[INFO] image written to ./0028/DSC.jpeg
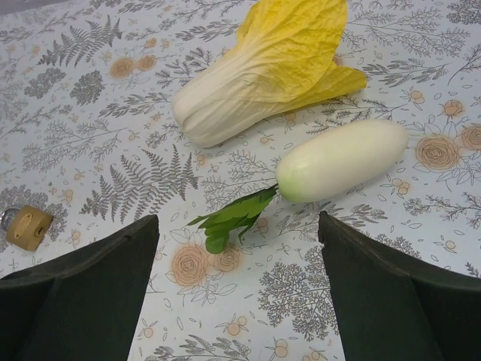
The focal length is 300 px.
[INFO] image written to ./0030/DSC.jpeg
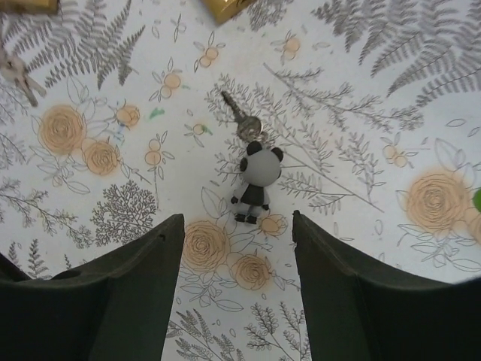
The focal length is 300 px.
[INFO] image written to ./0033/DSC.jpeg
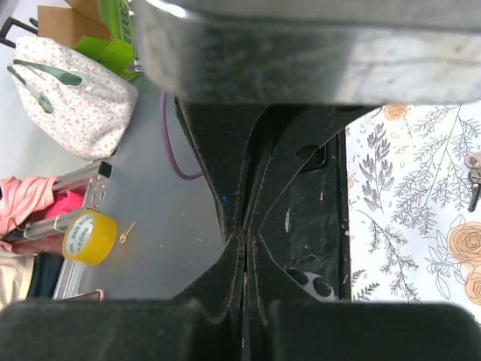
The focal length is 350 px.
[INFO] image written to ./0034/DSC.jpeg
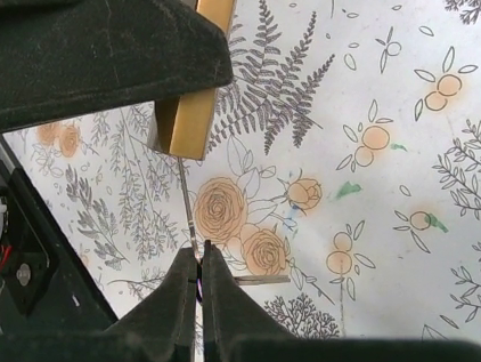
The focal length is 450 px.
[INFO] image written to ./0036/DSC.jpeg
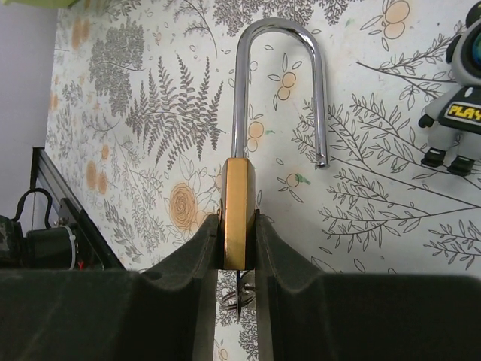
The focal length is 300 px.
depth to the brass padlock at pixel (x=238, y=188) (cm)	11.9
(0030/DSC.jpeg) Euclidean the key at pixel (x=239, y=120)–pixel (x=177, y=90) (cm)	5.4
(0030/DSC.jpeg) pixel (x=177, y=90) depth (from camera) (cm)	22.6
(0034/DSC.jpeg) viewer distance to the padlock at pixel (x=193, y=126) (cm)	10.8
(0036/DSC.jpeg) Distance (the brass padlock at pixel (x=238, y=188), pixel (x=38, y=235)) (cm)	38.3
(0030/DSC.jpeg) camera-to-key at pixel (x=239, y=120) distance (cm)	22.1
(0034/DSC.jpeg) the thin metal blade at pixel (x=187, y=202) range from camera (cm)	27.6
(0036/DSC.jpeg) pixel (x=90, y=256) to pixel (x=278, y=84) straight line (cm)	35.1
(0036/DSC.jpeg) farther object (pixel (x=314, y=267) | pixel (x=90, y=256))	pixel (x=90, y=256)
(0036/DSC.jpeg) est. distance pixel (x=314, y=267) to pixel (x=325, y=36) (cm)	12.6
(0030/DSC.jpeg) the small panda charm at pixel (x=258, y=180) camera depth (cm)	20.2
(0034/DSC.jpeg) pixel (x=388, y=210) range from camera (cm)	20.7
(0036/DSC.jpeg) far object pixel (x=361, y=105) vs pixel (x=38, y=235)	pixel (x=38, y=235)
